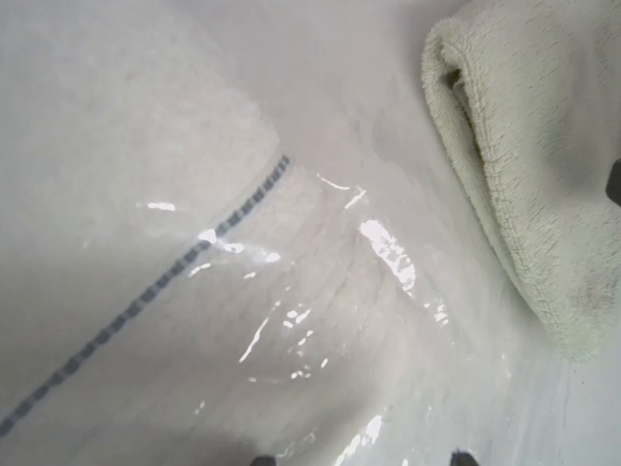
**Could you estimate how far the white towel at pixel (106, 149) is from the fingertips of the gripper? Roughly is fine. Tell me briefly.**
From the end effector fingertips to the white towel at pixel (106, 149) it is 3 inches.

